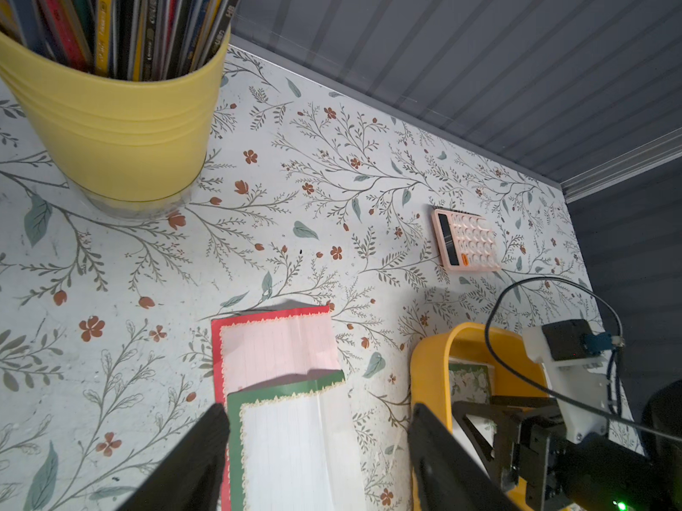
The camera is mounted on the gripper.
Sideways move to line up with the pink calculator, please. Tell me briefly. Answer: 21.9 cm right, roughly.
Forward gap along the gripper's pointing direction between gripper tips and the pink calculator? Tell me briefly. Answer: 33.4 cm from the fingertips.
